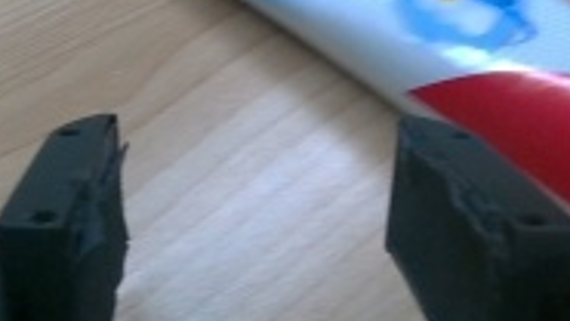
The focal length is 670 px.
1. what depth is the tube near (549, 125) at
Around 13.5 centimetres.
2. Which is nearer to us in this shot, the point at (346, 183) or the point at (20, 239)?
Closer: the point at (20, 239)
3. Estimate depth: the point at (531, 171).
Its depth is about 13.9 centimetres.
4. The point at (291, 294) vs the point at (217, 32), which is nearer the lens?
Looks like the point at (291, 294).
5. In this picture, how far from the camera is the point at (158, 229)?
Depth: 14.1 centimetres.
